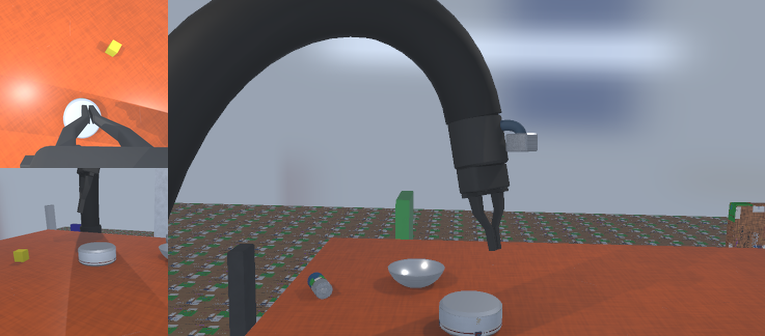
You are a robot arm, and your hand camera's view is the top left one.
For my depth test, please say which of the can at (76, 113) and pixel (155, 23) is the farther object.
Pixel (155, 23)
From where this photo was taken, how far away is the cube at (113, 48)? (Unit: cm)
About 23.6 cm
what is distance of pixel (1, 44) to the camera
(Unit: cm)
About 21.8 cm
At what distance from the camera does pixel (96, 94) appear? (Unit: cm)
About 24.4 cm
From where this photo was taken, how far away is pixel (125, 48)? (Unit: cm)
About 27.0 cm
